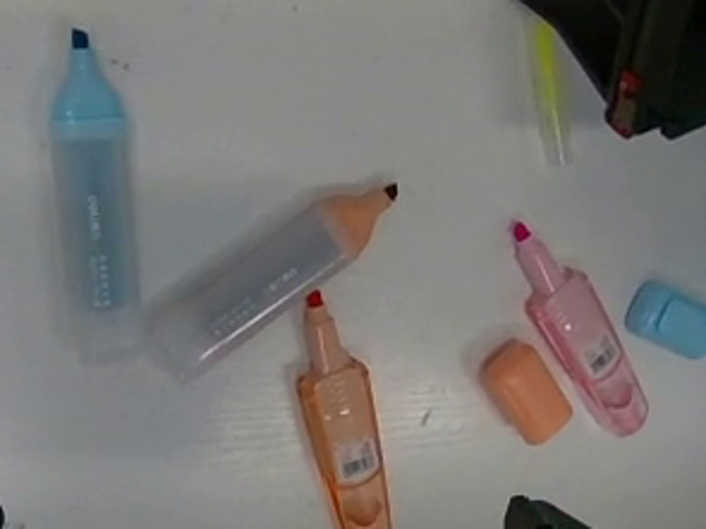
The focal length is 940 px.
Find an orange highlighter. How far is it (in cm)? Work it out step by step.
Pixel: (333, 386)
Endpoints: (309, 431), (377, 416)
Size in pixels = sqrt((377 - 309)**2 + (431 - 416)**2) = 70 px
True size ~ 2.7 cm
Distance from the camera = focal length * true size / size in pixels = 940 * 2.7 / 70 = 36.3 cm
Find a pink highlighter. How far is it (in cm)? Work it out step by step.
Pixel: (565, 312)
Endpoints: (548, 342), (603, 313)
Size in pixels = sqrt((603 - 548)**2 + (342 - 313)**2) = 62 px
True size ~ 2.6 cm
Distance from the camera = focal length * true size / size in pixels = 940 * 2.6 / 62 = 39.4 cm
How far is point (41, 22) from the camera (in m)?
0.281
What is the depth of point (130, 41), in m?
0.292
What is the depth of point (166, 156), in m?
0.308
